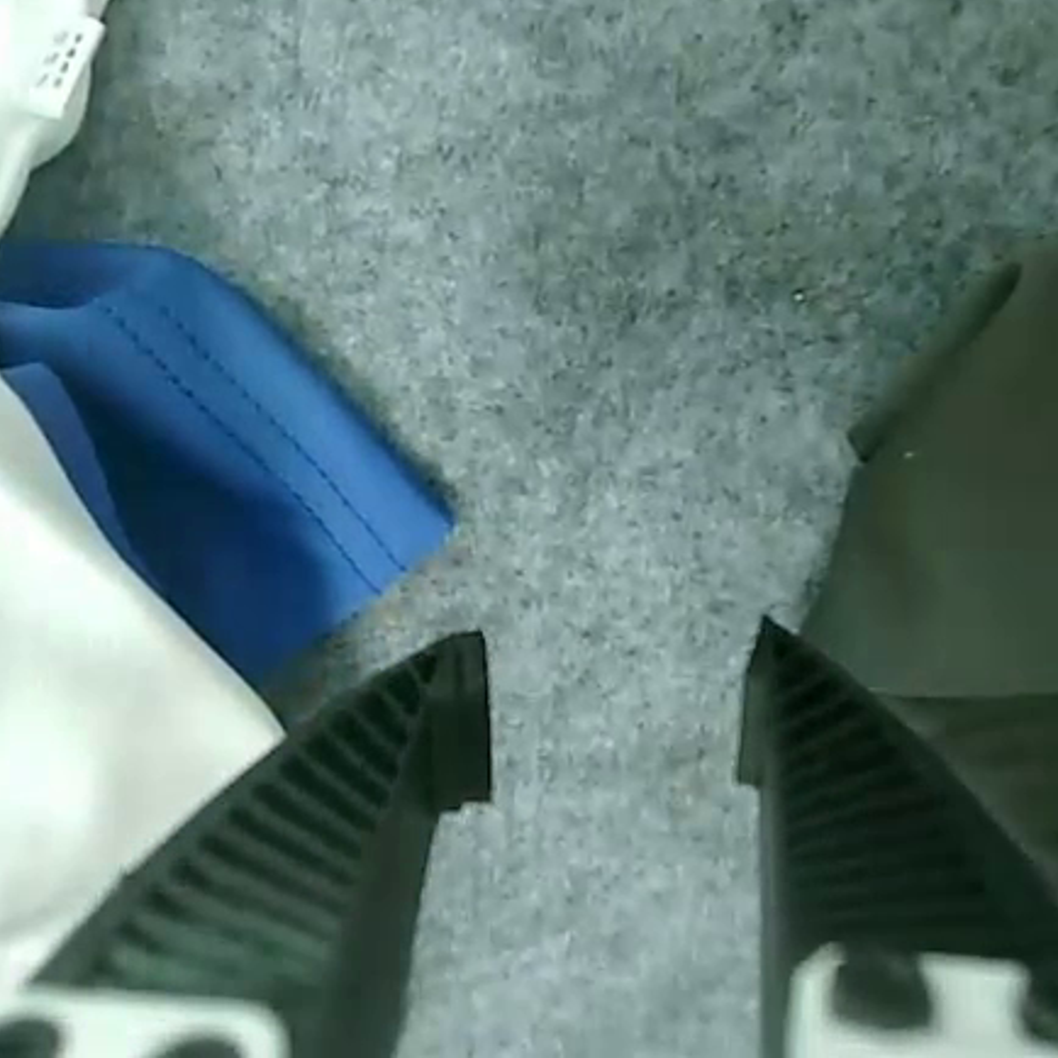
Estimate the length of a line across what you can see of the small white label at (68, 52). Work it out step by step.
Real size ≈ 1.5 cm
Edges: (38, 113), (86, 17)
Apparent size = sqrt((86 - 38)^2 + (113 - 17)^2) = 107 px
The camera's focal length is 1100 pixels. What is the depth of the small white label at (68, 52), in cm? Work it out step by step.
Depth = focal length * real size / apparent size = 1100 * 1.5 / 107 = 15.4 cm
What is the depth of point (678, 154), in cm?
16.4
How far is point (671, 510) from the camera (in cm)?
17.7
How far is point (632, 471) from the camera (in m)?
0.18
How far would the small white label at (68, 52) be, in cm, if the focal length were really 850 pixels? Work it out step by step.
Depth = focal length * real size / apparent size = 850 * 1.5 / 107 = 11.9 cm
